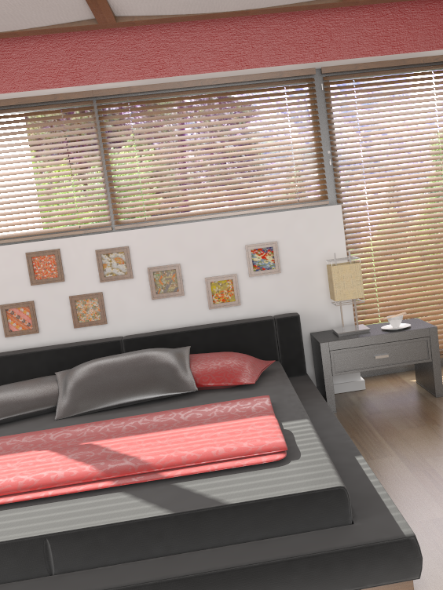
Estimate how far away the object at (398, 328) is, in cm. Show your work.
Edges: (380, 328), (411, 325)
Actual size ≈ 18.5 cm
Size in the image = sqrt((411 - 380)^2 + (328 - 325)^2) = 31 px
Focal length ≈ 700 px
Distance from the camera = focal length * actual size / size in the image = 700 * 18.5 / 31 = 417.7 cm
